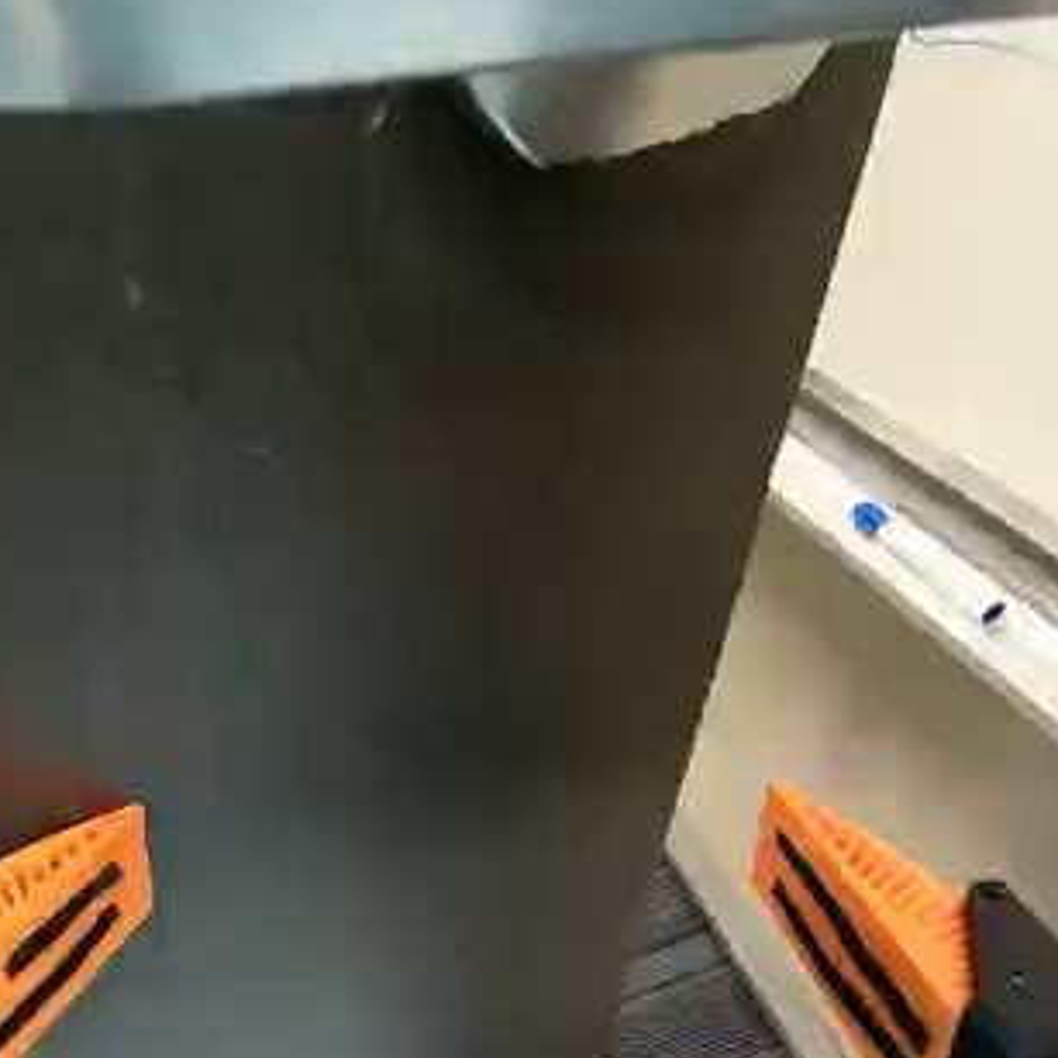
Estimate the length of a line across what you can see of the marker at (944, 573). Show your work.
True size ≈ 12.0 cm
Opposite edges: (855, 505), (1003, 617)
Apparent size = √((1003 − 855)² + (617 − 505)²) = 186 px
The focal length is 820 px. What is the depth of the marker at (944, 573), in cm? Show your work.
Distance = focal length × true size ÷ apparent size = 820 × 12.0 ÷ 186 = 52.9 cm
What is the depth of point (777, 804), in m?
0.174
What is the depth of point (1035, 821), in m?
0.636
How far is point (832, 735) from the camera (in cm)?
83.8
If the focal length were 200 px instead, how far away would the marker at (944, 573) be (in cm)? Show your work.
Distance = focal length × true size ÷ apparent size = 200 × 12.0 ÷ 186 = 12.9 cm
